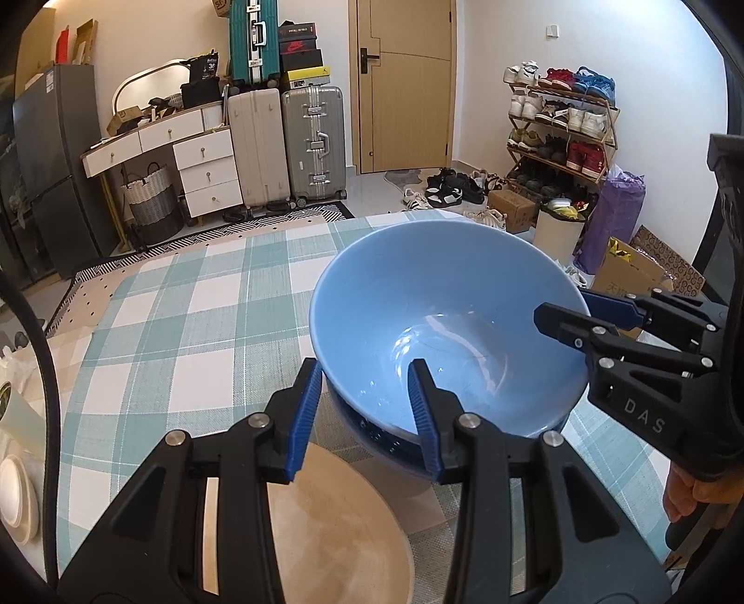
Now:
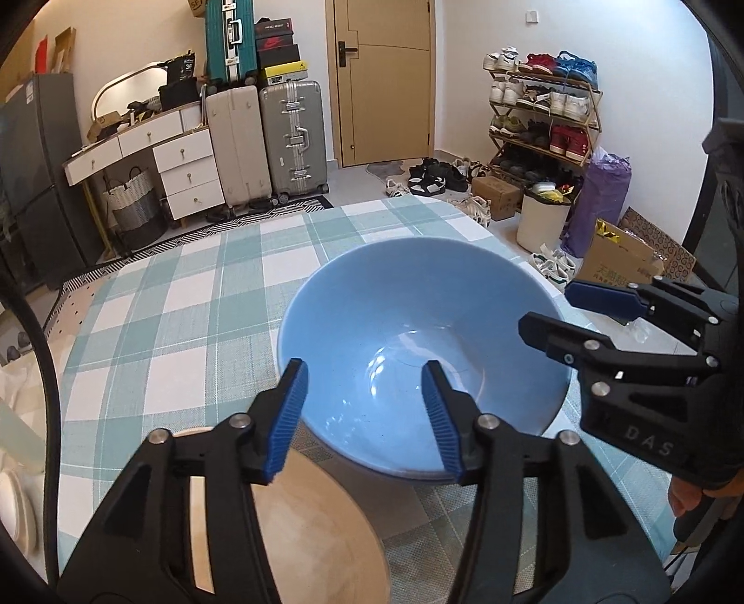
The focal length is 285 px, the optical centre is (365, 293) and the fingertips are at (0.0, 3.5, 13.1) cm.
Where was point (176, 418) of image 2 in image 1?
[202, 417]
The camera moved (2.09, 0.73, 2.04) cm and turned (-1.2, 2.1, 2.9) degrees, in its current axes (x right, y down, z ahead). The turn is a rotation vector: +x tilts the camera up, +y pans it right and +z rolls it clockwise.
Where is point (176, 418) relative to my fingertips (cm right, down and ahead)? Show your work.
Match in image 1: (202, 417)
Lens distortion: too large to triangulate
Depth ≈ 23.6 cm
Right of the camera ≈ -20.5 cm
Down from the camera ≈ 13.6 cm
From the fingertips = (right, down, depth) − fingertips = (-20.5, 13.6, 23.6) − (0.0, 3.5, 13.1) = (-20.5, 10.1, 10.5) cm
Would closing now pinch that exact spot? no
